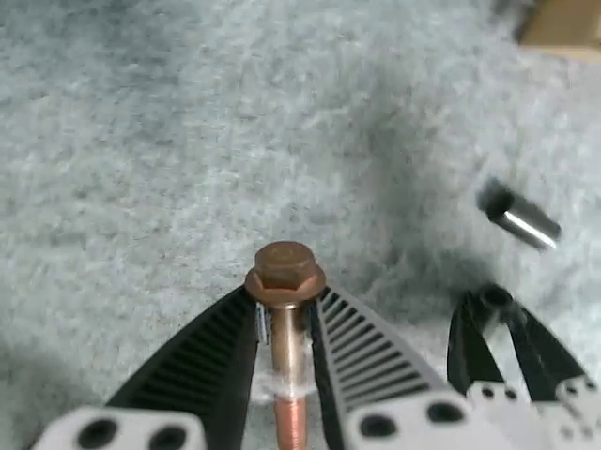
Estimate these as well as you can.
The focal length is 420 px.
The object referred to as the loose sleeve is roughly 4.6 centimetres long.
From the image, the width of the loose sleeve is estimated at 1.9 centimetres.
The distance separating the copper bolt located at (285, 275) and the loose sleeve located at (519, 221) is roughly 15.7 centimetres.
